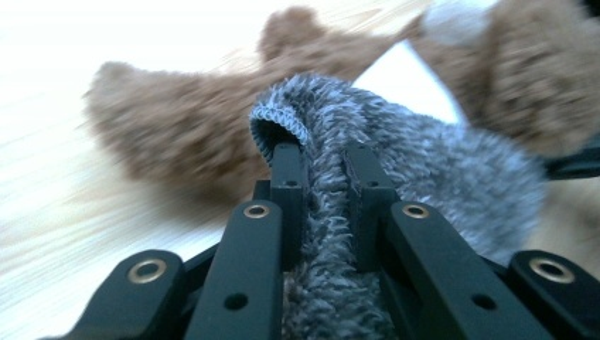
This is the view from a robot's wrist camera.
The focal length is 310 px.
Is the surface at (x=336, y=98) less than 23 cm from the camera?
yes

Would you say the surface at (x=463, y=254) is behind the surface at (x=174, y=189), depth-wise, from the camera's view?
no

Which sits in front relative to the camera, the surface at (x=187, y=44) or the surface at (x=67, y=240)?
surface at (x=67, y=240)

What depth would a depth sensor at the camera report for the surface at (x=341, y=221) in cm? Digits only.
9.0

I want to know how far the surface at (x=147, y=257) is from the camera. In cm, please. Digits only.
6.3

